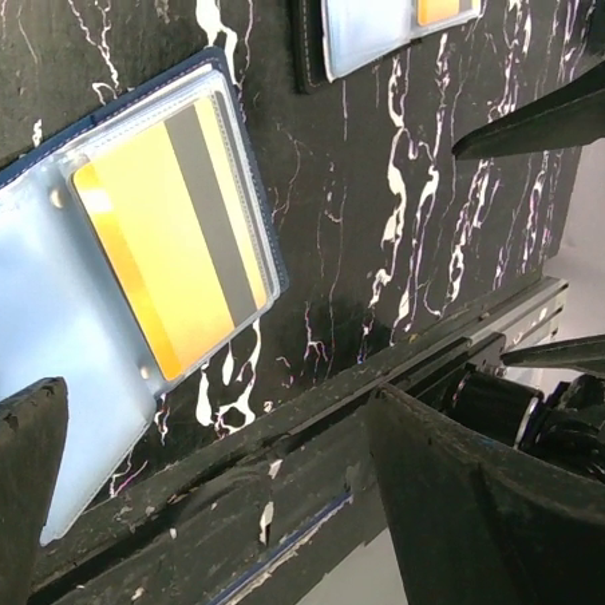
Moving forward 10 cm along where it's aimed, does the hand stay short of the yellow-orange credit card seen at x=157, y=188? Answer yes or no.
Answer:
no
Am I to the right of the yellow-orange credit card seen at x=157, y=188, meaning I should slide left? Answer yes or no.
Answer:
yes
